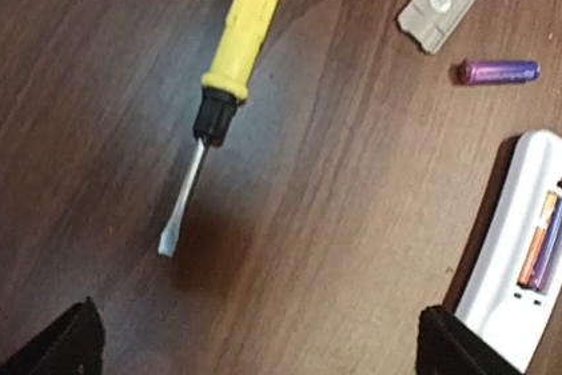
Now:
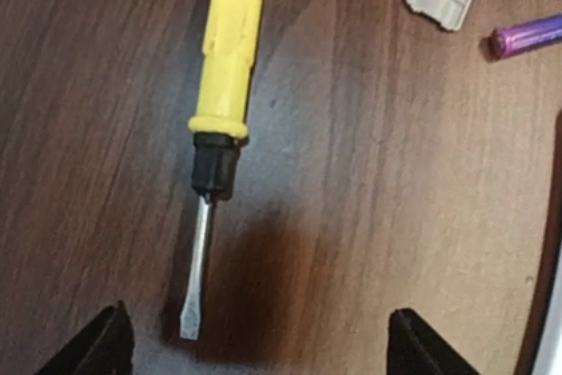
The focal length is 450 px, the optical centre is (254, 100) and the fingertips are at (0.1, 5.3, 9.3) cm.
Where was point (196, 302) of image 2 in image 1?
[177, 225]
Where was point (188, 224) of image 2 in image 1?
[181, 160]
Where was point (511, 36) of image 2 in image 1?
[477, 69]
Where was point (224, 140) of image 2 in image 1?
[228, 98]
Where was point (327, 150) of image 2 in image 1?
[307, 124]
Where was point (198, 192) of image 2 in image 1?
[197, 135]
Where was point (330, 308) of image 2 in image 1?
[282, 255]
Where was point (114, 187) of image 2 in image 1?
[125, 117]
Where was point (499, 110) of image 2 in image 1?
[453, 126]
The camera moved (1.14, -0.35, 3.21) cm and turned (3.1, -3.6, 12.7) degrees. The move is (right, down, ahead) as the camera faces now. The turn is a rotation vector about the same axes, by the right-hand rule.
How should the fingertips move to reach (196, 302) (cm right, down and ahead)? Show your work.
Match in image 1: (177, 225)
Lens distortion: significant, but it mostly cancels in the depth
With the camera's turn undone = (177, 225) rotated by (-3.1, 3.6, -12.7) degrees = (237, 262)
Disparity in x = 237 − 196 = 41 px
Pixels from centre = 237 − 254 = -17 px
Depth = (focal length × move right − pixels from centre × move ahead) / disparity = (450 × 1.14 − (-17) × 3.21) / 41 = (513 − (-54.57)) / 41 = 567.57 / 41 = 13.8 cm
Right of the camera ≈ -1.9 cm
Down from the camera ≈ 6.7 cm
Offset = (right, down, depth) − fingertips = (-1.9, 6.7, 13.8) − (0.1, 5.3, 9.3) = (-2.0, 1.4, 4.5) cm
Would the fingertips close on that exact spot? no
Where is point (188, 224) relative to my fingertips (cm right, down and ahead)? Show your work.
Match in image 1: (181, 160)
Lens distortion: small
With the camera's turn undone = (181, 160) rotated by (-3.1, 3.6, -12.7) degrees = (227, 196)
Disparity in x = 227 − 188 = 39 px
Pixels from centre = 227 − 254 = -27 px
Depth = (focal length × move right − pixels from centre × move ahead) / disparity = (450 × 1.14 − (-27) × 3.21) / 39 = (513 − (-86.67)) / 39 = 599.67 / 39 = 15.4 cm
Right of the camera ≈ -2.4 cm
Down from the camera ≈ 4.4 cm
Offset = (right, down, depth) − fingertips = (-2.4, 4.4, 15.4) − (0.1, 5.3, 9.3) = (-2.5, -0.9, 6.1) cm
Would the fingertips close on that exact spot? no
